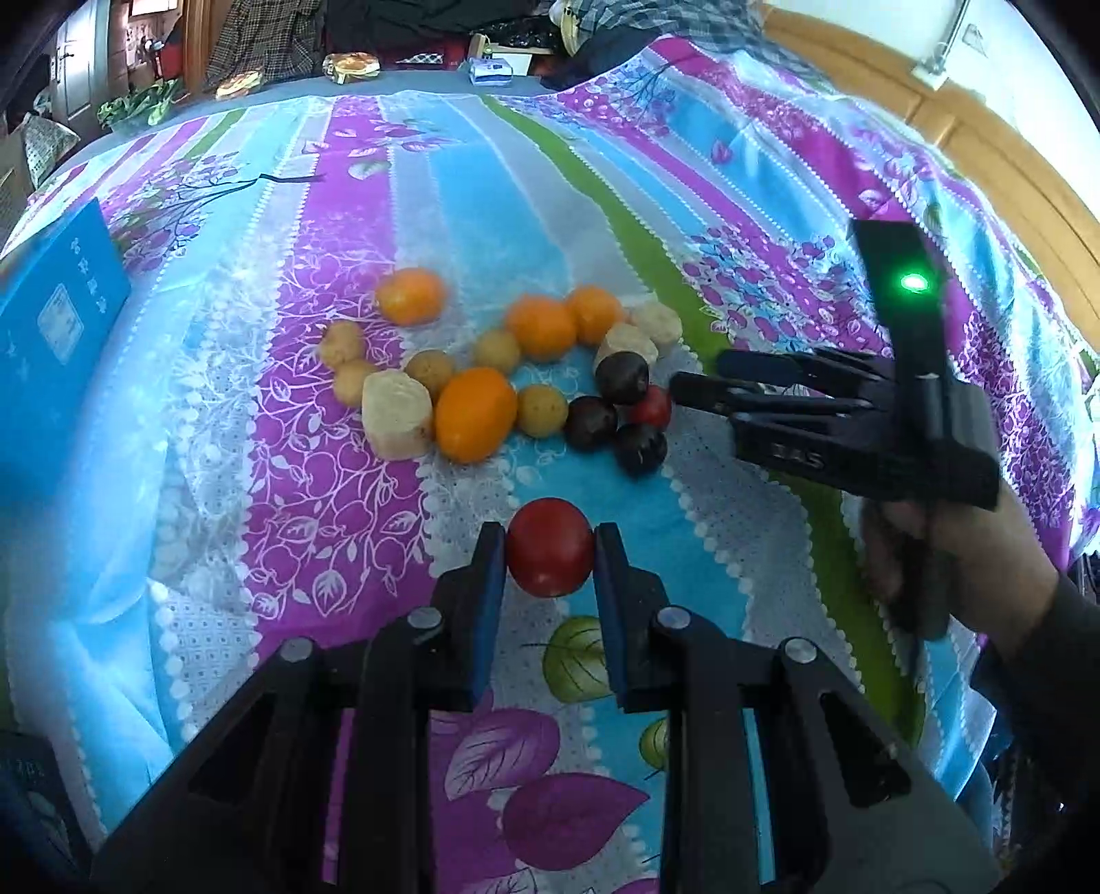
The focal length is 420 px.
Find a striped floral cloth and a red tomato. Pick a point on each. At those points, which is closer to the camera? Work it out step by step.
Striped floral cloth: at (289, 494), depth ≈ 14.5 cm
Red tomato: at (551, 555), depth ≈ 10.7 cm
Compare the depths: 10.7 < 14.5
Closer: red tomato
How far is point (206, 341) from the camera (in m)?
0.168
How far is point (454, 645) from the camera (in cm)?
7.2
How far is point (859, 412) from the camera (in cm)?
13.8
